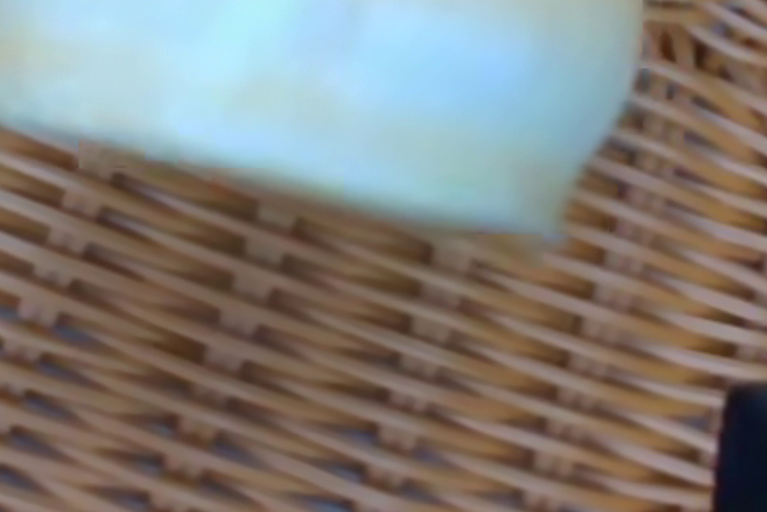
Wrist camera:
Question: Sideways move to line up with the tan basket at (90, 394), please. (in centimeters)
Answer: left: 2.0 cm

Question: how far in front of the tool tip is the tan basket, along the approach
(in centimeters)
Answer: roughly 4.0 cm

